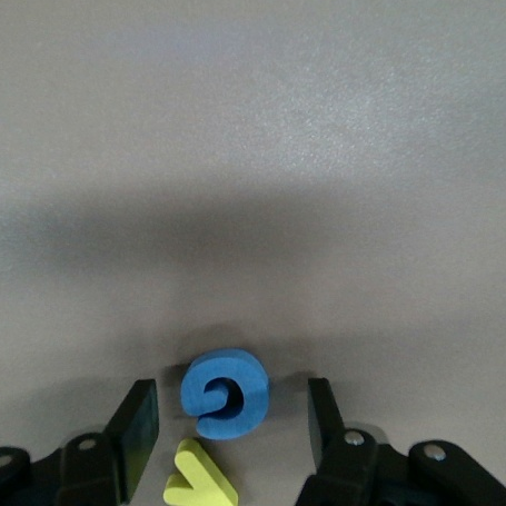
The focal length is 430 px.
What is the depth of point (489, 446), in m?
0.17
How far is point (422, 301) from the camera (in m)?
0.16
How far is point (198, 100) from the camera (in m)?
0.15
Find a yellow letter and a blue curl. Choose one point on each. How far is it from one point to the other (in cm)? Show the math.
Yellow letter: at (200, 486), depth ≈ 16.1 cm
Blue curl: at (225, 393), depth ≈ 15.5 cm
Gap in the image plane ≈ 3.9 cm
Depth gap = 16.1 − 15.5 = 0.6 cm
Total distance = √(gap in the image plane² + depth gap²) = √(3.9² + 0.6²) = 3.9 cm
